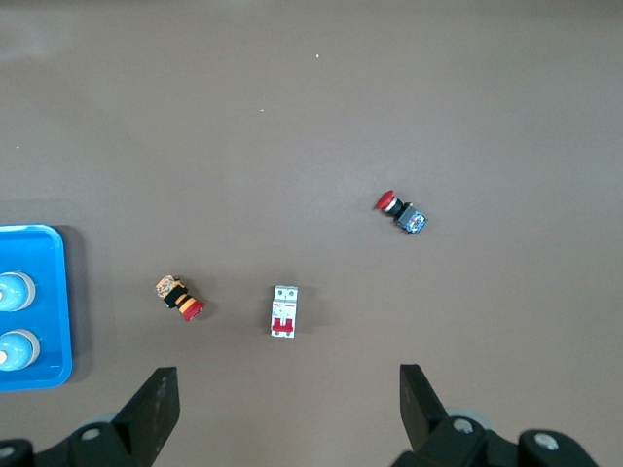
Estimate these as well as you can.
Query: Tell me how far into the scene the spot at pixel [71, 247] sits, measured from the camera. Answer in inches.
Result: 24.4in
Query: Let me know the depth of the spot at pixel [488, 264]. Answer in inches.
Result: 25.0in
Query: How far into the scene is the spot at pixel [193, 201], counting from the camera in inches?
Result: 24.4in
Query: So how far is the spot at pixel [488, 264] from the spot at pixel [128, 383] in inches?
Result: 25.1in
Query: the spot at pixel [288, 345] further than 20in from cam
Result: yes
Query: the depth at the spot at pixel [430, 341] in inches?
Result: 25.1in
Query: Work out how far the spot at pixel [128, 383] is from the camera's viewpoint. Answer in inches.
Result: 24.8in
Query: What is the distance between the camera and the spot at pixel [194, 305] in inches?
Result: 23.5in
